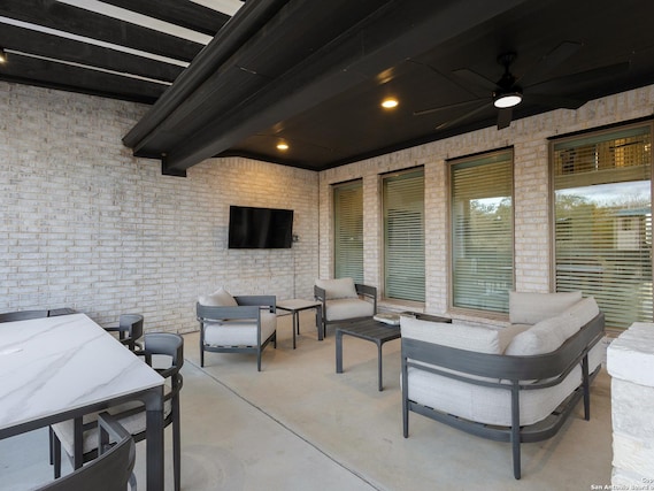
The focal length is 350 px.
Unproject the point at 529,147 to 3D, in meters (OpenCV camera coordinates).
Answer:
(2.63, -1.27, 4.62)

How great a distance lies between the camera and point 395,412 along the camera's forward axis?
2911 mm

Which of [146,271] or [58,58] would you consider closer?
[58,58]

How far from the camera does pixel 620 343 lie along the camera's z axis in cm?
119

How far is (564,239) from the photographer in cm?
441

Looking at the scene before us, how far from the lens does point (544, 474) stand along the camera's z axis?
2.12 m

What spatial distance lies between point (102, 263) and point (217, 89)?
310 centimetres

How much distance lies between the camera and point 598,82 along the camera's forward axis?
373cm

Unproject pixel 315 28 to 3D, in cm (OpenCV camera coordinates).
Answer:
(-8, -149, 240)

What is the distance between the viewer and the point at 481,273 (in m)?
5.20

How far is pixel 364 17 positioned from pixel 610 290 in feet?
13.3

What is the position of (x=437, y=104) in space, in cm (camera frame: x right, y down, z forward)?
(139, -179, 445)

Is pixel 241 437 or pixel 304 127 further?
pixel 304 127

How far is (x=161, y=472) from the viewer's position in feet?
5.00

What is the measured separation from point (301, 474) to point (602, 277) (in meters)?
4.08

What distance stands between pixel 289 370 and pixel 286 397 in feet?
2.21

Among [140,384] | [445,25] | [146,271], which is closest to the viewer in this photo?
[140,384]

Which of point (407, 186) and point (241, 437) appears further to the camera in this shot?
point (407, 186)

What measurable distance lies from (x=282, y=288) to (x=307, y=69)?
189 inches

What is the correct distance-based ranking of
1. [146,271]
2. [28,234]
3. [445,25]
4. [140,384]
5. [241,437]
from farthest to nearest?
[146,271] → [28,234] → [241,437] → [445,25] → [140,384]

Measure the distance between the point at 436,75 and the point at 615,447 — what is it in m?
3.50

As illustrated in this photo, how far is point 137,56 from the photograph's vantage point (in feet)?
12.5

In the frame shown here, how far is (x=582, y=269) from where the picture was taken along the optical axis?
14.1 feet
